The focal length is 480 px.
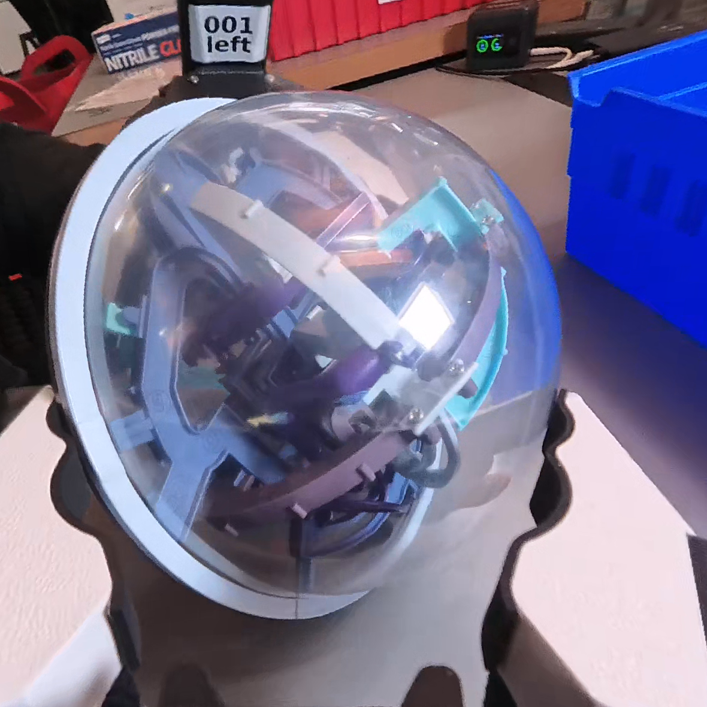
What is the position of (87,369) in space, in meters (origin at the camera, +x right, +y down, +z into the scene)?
(-0.060, 0.004, 0.104)

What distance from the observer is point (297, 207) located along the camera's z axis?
11.4 cm

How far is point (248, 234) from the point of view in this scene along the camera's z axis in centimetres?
11.1

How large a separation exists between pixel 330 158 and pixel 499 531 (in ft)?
0.510

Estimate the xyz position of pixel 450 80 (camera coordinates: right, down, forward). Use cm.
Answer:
(11.8, -34.1, 68.2)

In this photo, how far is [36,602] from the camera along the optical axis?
2.39 inches

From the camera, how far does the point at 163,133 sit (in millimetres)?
122

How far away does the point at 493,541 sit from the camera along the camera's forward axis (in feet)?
0.634

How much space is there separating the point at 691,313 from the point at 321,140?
0.226 meters

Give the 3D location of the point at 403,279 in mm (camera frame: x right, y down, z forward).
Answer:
(10, -15, 111)

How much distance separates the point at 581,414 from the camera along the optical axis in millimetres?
114

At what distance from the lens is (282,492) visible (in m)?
0.105

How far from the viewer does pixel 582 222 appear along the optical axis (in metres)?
0.317
